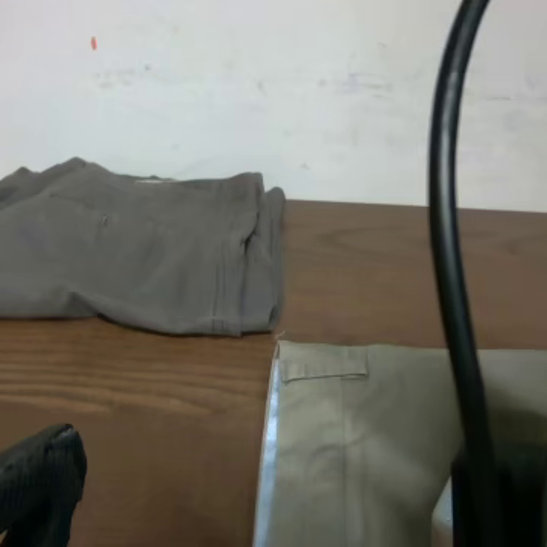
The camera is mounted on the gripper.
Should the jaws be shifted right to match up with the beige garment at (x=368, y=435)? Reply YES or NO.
YES
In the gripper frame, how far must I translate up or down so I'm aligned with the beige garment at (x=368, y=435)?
down 6.0 inches
